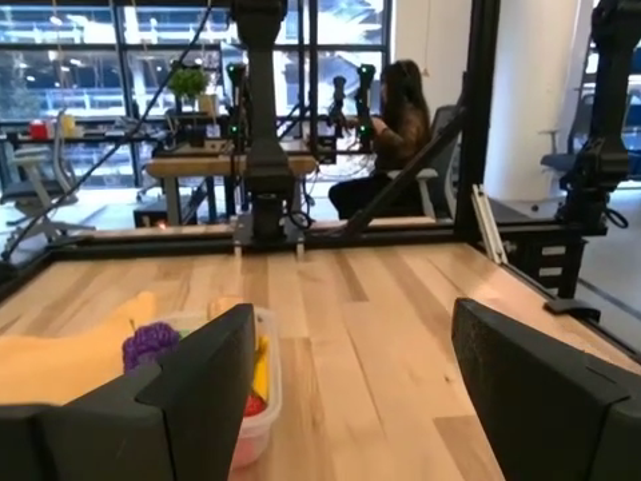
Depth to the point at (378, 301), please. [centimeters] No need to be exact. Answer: Estimated at 57cm.
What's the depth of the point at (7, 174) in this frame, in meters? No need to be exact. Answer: 4.17m, roughly.
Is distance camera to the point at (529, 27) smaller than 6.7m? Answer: yes
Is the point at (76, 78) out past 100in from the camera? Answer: yes
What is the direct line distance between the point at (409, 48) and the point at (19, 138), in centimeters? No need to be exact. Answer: Somewhere around 380cm.
